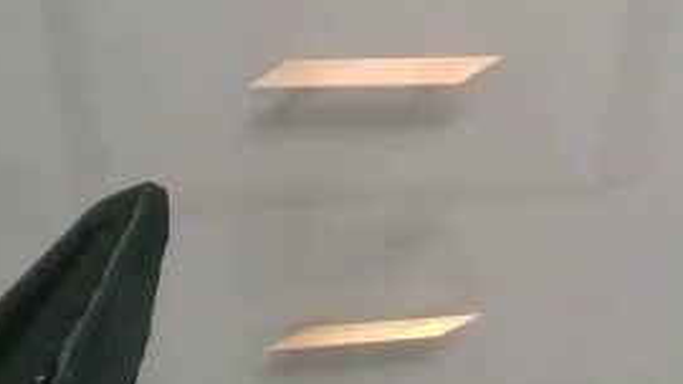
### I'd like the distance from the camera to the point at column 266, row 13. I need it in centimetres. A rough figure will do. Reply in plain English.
The distance between the lens and the point at column 266, row 13 is 55 cm.

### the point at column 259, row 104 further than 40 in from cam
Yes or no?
no

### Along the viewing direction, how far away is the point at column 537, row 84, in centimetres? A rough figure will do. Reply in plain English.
The distance between the lens and the point at column 537, row 84 is 58 cm.

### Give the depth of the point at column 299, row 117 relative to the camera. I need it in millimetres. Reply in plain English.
The camera sees the point at column 299, row 117 at a depth of 584 mm.

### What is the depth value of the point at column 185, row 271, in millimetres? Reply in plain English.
The distance between the lens and the point at column 185, row 271 is 640 mm.

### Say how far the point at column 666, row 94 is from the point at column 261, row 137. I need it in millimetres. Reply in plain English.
The point at column 261, row 137 lies at a distance from the point at column 666, row 94 of about 297 mm.

